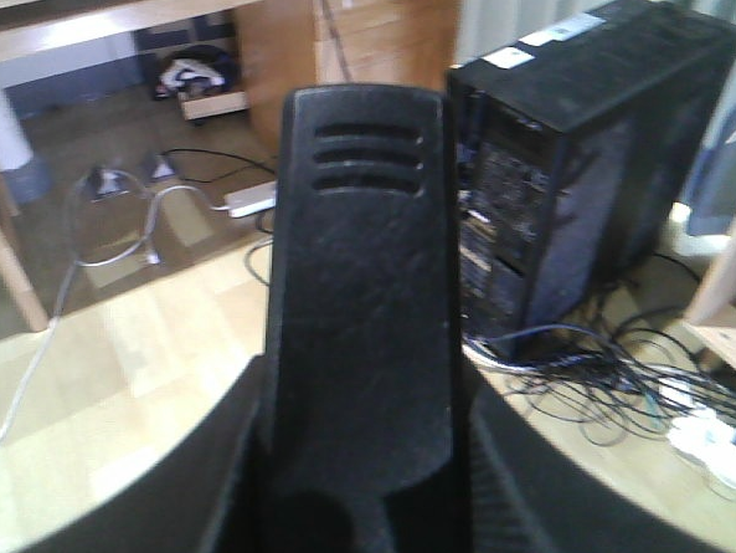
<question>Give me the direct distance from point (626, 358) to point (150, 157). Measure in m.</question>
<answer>1.44 meters</answer>
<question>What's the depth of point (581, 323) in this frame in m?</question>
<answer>1.38 meters</answer>
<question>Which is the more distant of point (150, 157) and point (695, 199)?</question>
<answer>Point (150, 157)</answer>
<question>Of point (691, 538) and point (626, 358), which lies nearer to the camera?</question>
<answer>Point (691, 538)</answer>
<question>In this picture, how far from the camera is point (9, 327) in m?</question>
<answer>1.40 meters</answer>
